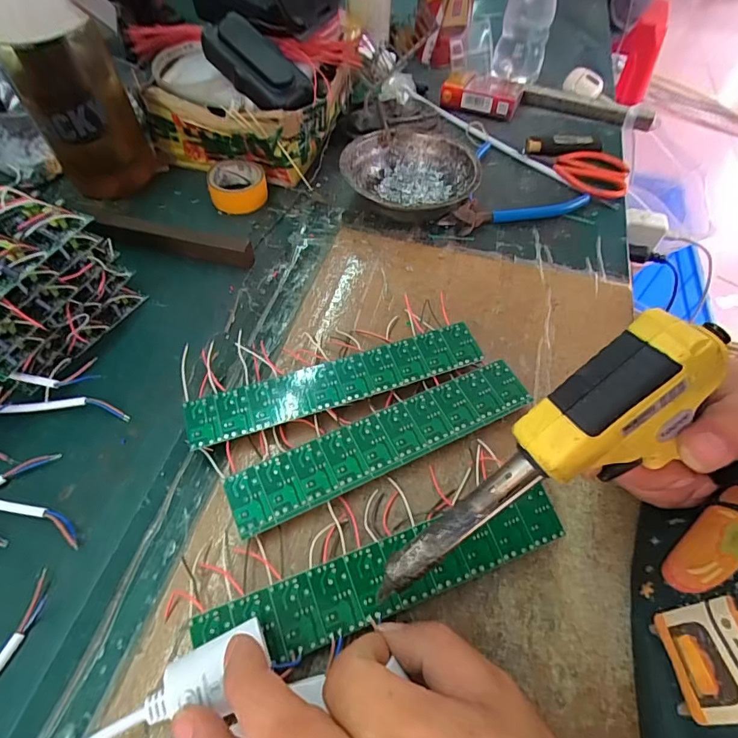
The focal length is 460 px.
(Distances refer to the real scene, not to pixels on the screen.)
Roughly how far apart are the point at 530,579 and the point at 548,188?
39.3 centimetres

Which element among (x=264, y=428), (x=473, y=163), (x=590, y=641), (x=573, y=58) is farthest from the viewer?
(x=573, y=58)

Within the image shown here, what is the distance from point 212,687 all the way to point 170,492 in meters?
0.121

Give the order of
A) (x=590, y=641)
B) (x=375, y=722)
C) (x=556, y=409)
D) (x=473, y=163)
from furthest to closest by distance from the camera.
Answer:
1. (x=473, y=163)
2. (x=590, y=641)
3. (x=556, y=409)
4. (x=375, y=722)

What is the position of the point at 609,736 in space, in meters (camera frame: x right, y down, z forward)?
(0.115, 0.176, 0.219)

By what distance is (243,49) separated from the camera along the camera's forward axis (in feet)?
1.340

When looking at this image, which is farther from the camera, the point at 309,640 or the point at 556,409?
the point at 309,640

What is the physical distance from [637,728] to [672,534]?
95 millimetres

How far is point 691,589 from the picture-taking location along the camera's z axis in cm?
21.0

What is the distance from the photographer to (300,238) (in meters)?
0.419

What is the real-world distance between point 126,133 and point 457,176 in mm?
320

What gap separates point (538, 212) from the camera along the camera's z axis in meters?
0.440

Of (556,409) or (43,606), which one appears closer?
(556,409)

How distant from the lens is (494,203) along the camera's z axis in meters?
0.458

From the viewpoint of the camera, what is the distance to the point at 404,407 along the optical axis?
0.994 ft

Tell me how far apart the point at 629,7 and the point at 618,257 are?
177.9cm

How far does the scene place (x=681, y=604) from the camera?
0.692 feet

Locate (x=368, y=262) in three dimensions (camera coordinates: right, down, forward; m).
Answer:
(0.000, -0.093, 0.400)

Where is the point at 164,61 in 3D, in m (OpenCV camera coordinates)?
(-0.200, -0.302, 0.449)

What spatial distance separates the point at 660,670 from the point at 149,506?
28.5 centimetres

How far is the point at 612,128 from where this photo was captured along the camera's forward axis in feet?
1.808

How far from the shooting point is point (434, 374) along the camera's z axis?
31.7cm

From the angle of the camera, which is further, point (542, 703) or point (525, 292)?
point (525, 292)
